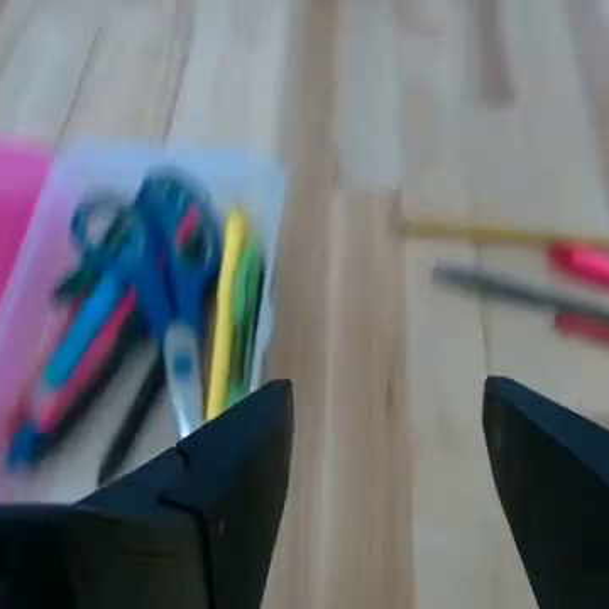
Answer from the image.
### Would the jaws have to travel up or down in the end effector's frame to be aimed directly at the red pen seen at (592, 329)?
down

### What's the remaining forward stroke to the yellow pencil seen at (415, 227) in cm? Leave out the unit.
24.4

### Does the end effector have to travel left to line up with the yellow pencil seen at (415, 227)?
nope

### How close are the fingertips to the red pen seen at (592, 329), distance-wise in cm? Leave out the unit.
24.4

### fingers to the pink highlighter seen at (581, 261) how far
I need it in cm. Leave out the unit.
25.5

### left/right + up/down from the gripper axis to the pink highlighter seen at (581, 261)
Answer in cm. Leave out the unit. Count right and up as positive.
(13.0, -2.8)

